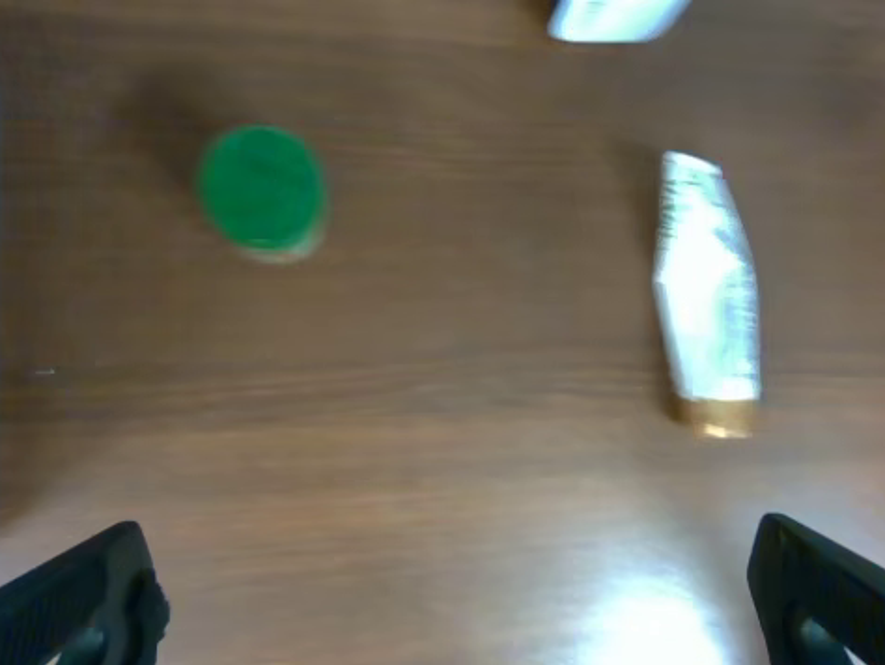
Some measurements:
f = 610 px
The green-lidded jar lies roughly 28.9cm from the fingertips.
